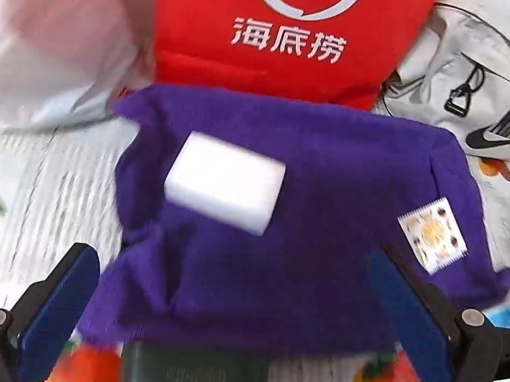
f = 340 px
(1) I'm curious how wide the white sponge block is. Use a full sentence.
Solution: The white sponge block is approximately 79 mm in width.
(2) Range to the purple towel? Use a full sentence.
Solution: The estimated depth of the purple towel from the camera is 224 mm.
